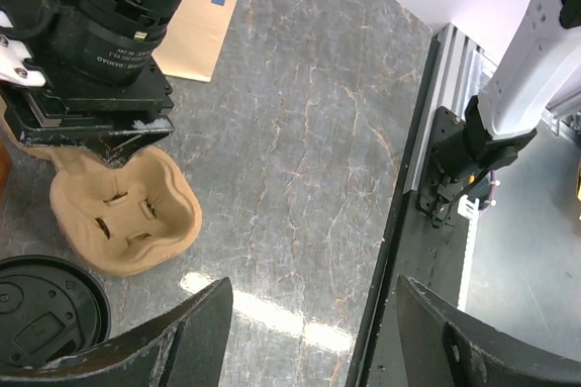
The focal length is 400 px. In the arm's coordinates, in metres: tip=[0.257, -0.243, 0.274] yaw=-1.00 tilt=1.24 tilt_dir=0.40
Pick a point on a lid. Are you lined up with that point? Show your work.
Lid: pixel (46, 306)
Going straight down, the gripper lands at: (196, 338)
Offset right in the image ~ -0.109 m
Offset up in the image ~ 0.008 m
Image right, in the arm's axes = (cos(yaw), sin(yaw)) = (cos(-1.00), sin(-1.00)) = (0.540, -0.841)
Image up, in the arm's axes = (-sin(yaw), cos(yaw)) = (0.841, 0.540)
Move = offset right * image right + offset up * image up = -0.109 * (0.540, -0.841) + 0.008 * (0.841, 0.540) = (-0.052, 0.096) m
New position = tip + move = (0.257, -0.243) + (-0.052, 0.096) = (0.205, -0.147) m
Length of the move = sqrt((-0.052)**2 + 0.096**2) = 0.109 m
Lined up (within 0.02 m)? 0.109 >= 0.02, so no
